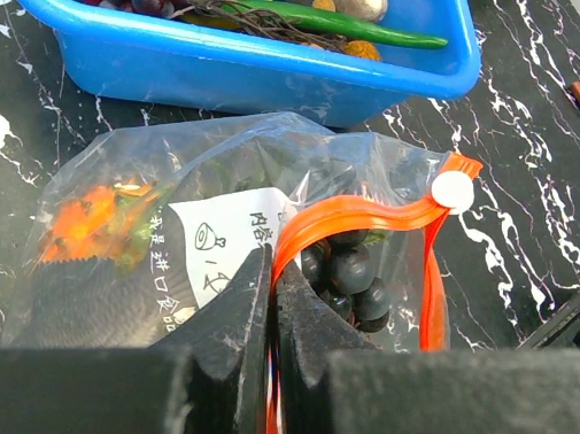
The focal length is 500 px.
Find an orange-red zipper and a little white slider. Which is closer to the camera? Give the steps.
Orange-red zipper: pixel (354, 215), depth ≈ 15.1 cm
Little white slider: pixel (453, 192), depth ≈ 19.2 cm
Depths: 15.1 < 19.2
Closer: orange-red zipper
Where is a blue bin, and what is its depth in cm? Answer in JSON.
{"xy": [261, 64], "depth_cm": 29.1}
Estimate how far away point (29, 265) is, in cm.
31.2
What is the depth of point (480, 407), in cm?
3.2
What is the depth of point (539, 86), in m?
0.587
